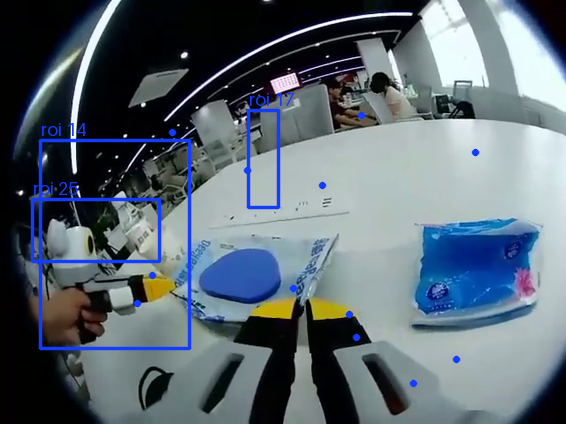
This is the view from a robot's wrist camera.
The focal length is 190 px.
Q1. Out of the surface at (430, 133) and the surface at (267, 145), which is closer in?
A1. the surface at (430, 133)

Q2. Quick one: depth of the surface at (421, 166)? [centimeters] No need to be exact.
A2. 30 cm

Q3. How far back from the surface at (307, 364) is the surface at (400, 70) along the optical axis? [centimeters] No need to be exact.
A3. 359 cm

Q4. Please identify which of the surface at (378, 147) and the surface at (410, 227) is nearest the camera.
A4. the surface at (410, 227)

